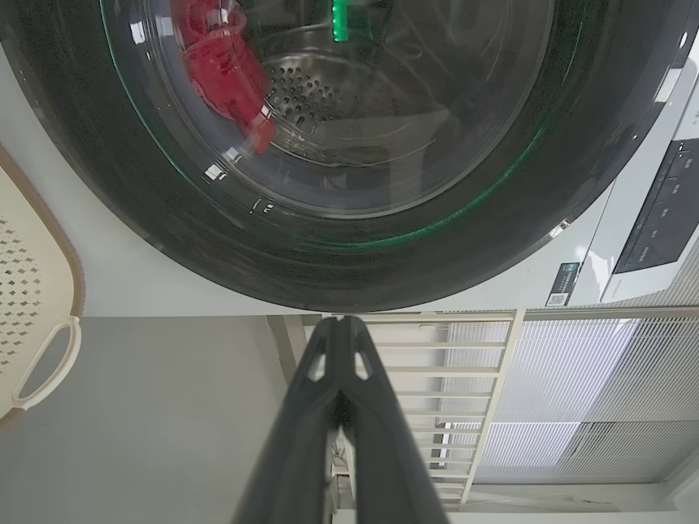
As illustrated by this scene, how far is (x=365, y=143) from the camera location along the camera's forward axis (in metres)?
0.413

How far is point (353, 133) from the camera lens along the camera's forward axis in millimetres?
416

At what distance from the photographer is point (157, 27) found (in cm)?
33.2

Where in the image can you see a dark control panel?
(677, 203)

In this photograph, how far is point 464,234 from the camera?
1.235ft

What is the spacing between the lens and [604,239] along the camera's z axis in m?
0.425

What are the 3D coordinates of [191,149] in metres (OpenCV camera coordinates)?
(-0.143, -0.101, 0.362)

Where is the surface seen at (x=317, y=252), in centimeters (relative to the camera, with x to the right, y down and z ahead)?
(-3.1, -0.8, 39.9)

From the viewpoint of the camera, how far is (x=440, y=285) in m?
0.394

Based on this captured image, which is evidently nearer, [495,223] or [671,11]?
[671,11]

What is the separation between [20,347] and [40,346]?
0.86 inches

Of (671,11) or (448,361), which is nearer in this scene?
(671,11)

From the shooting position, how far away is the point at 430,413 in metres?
2.267

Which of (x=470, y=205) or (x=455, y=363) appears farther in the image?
(x=455, y=363)

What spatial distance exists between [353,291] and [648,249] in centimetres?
33.0

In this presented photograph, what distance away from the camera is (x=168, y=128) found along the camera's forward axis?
0.349 meters

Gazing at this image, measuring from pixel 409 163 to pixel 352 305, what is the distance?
0.504 feet

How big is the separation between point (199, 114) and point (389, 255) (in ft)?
0.732
